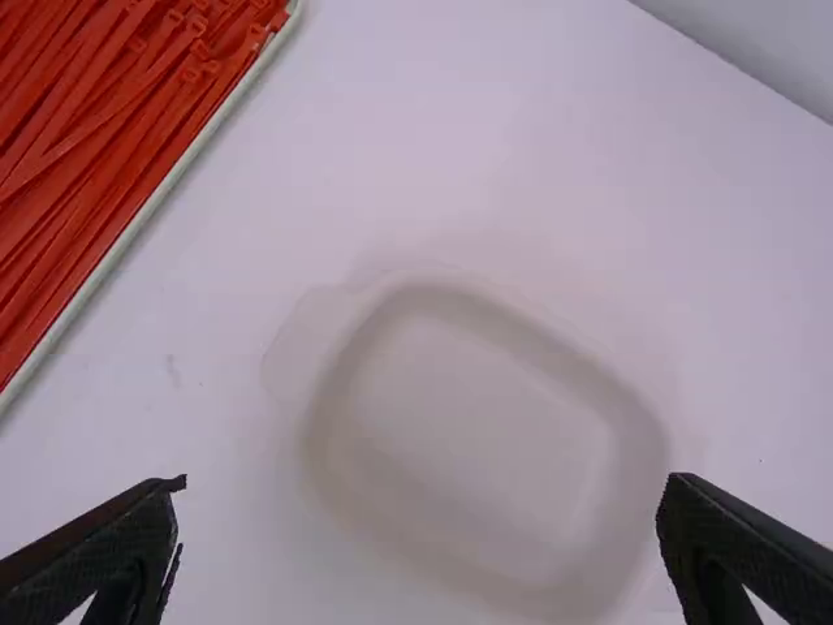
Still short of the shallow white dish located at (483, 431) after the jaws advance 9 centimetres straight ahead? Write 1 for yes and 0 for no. 1
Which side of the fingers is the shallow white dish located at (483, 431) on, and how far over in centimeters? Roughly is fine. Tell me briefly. Estimate: 4 centimetres to the right.
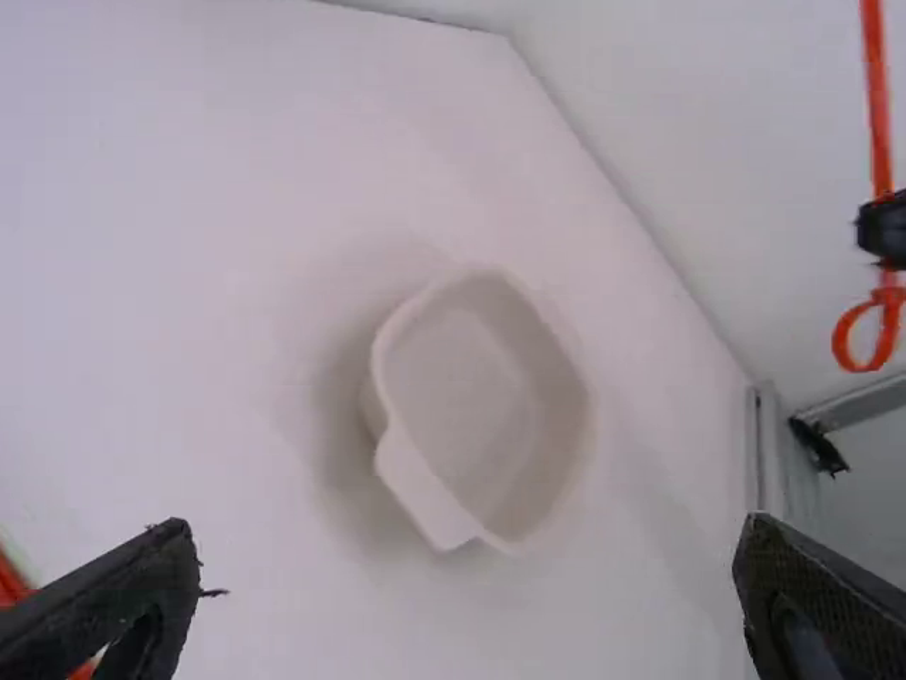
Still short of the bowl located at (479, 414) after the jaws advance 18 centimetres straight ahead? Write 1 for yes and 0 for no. 1
